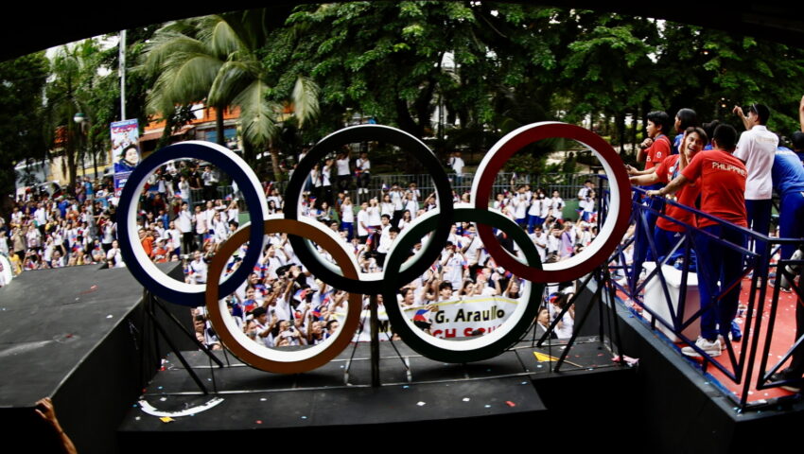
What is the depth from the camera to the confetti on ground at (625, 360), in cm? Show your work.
Opposite edges: (613, 356), (638, 364)
Real size across the view ≈ 29.3 cm
Apparent size = √((638 - 613)² + (364 - 356)²) = 26 px
Focal length ≈ 640 px
Distance from the camera = focal length × real size / apparent size = 640 × 29.3 / 26 = 721.2 cm
